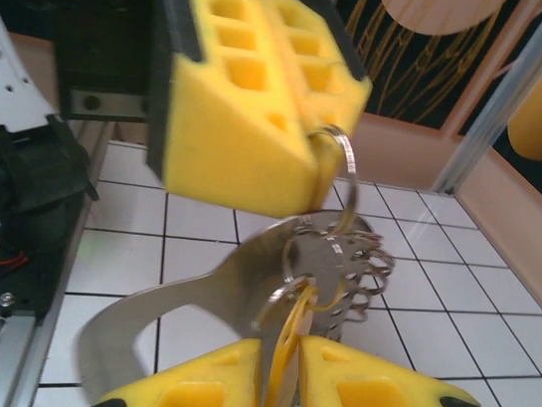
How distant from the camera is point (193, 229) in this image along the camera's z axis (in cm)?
54.0

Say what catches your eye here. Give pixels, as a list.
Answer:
- keyring (153,313)
- key (289,320)

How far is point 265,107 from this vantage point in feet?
0.271

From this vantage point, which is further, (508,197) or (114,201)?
(508,197)

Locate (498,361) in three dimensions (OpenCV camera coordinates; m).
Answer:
(0.304, 0.211, 0.513)

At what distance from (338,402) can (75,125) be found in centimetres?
69.2

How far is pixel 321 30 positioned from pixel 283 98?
0.035 m

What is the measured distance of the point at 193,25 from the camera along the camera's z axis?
90 mm

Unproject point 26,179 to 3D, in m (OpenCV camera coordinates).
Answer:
(-0.218, -0.021, 0.349)

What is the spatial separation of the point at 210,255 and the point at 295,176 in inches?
17.58

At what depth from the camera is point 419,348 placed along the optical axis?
49.2 cm

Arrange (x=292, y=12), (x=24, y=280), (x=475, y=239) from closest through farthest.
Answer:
1. (x=292, y=12)
2. (x=24, y=280)
3. (x=475, y=239)

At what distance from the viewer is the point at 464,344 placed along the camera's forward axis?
519 millimetres

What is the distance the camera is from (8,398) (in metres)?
0.323

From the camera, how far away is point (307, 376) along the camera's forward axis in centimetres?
7.2

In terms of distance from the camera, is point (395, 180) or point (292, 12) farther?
point (395, 180)

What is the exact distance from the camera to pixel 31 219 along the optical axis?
1.274ft

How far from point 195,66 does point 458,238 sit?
2.436 feet
